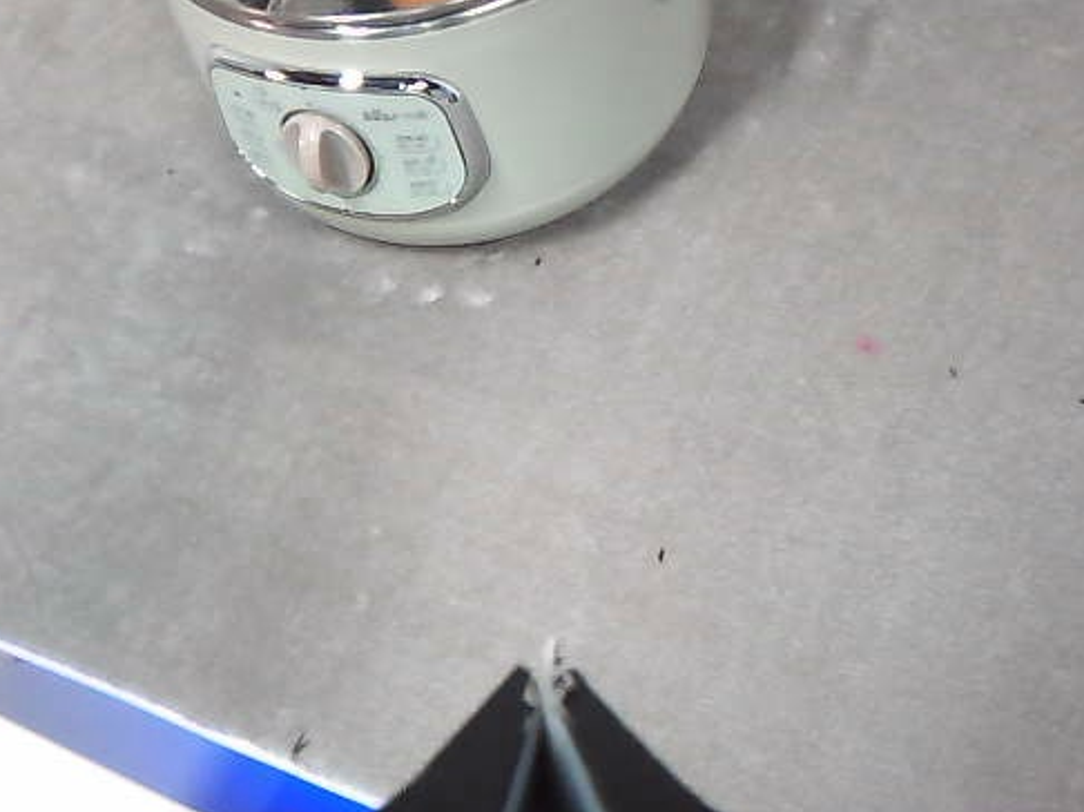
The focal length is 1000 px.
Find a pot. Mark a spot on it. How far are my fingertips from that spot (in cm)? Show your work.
Where the fingertips would meet: pixel (561, 735), depth ≈ 12.3 cm
Pot: pixel (458, 119), depth ≈ 39.7 cm
Forward = object depth - fingertip depth = 39.7 - 12.3 = 27.4 cm
Right of the fingertips ≈ -3.8 cm
Down from the fingertips ≈ -17.7 cm
Straight-line distance = √(forward² + right² + down²) = √(27.4² + (-3.8)² + (-17.7)²) = 32.8 cm
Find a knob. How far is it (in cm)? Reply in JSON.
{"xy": [328, 152], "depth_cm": 40.8}
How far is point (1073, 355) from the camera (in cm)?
42.4
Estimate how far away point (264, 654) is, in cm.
41.3
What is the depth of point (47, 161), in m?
0.557
